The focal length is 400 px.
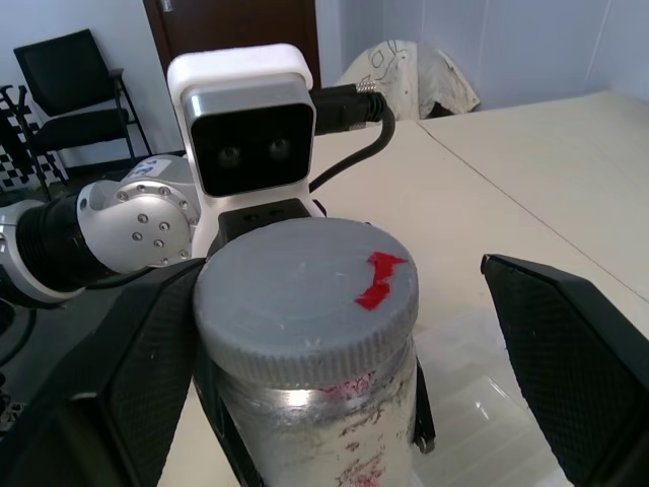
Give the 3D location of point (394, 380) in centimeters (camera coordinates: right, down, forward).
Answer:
(1.5, 2.8, 8.0)

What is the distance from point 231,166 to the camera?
142mm

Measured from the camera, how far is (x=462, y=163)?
1.792ft

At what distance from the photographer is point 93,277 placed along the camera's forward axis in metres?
0.243

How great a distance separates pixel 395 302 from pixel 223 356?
0.111 feet

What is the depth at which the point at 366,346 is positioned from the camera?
0.228ft

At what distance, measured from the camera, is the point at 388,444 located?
3.45 inches

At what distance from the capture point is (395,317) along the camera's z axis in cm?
7.3

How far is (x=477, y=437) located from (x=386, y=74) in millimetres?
1283

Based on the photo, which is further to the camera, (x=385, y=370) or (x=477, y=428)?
(x=477, y=428)

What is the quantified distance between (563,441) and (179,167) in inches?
8.55

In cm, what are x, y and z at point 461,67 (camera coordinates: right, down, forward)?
(40.5, -49.4, 113.3)

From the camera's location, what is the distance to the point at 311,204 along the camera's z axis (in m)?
0.169

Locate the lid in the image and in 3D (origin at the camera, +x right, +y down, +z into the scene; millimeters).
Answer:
(304, 294), at (-3, 10, 79)

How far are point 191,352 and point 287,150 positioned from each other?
0.085 metres

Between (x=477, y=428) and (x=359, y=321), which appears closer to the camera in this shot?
(x=359, y=321)

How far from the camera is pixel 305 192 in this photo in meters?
0.167
